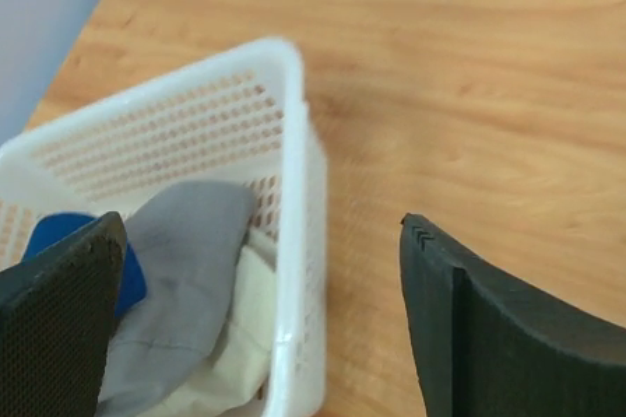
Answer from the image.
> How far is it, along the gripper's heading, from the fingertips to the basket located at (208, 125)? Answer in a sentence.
For the fingertips to be even with the basket, the arm must advance 238 mm.
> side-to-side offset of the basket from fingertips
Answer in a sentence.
I need to move sideways to line up with the basket, and the move is 57 mm left.
